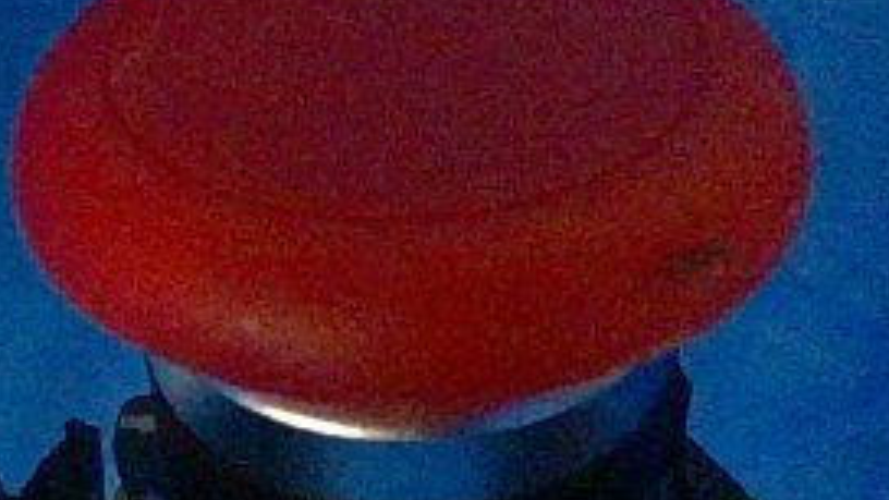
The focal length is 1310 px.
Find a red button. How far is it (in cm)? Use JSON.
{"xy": [410, 148], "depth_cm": 6.5}
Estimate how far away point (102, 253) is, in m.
0.064
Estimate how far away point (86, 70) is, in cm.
7.1
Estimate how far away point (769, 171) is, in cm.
6.5
